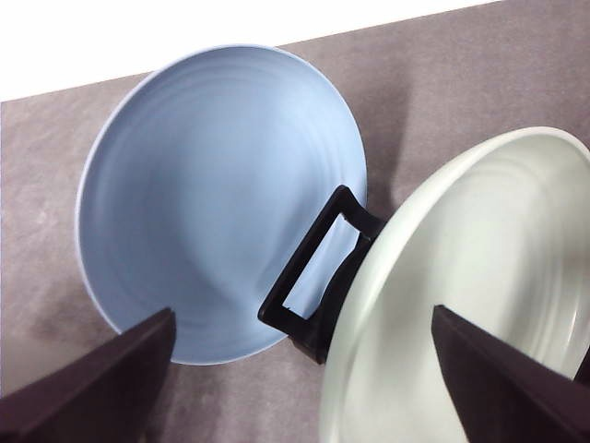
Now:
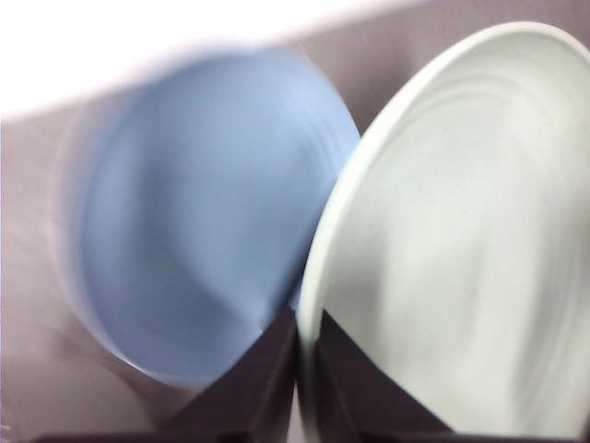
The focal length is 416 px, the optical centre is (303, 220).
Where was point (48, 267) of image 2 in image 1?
[40, 252]
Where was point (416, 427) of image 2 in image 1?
on the gripper
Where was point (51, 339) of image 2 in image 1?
[40, 324]
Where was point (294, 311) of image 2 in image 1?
on the gripper
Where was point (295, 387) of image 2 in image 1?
on the gripper
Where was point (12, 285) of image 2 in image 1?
out of view
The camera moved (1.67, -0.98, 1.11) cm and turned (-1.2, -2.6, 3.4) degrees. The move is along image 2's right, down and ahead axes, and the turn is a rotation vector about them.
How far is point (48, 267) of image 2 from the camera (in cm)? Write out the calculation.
In image 1: (40, 252)
Lens distortion: small
Without the rotation = (40, 252) rotated by (1.2, 2.6, -3.4) degrees = (68, 257)
Shift in x = 68 - 48 = 20 px
Pixels from centre = 68 - 303 = -235 px
Depth = (focal length × move right - pixels from centre × move ahead) / shift = (416 × 1.67 - (-235) × 1.11) / 20 = (694.72 - (-260.85)) / 20 = 955.57 / 20 = 47.8 cm
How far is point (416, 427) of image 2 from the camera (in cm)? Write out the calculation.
In image 1: it moves with the camera, so can't triangulate
Depth ≈ 6.8 cm
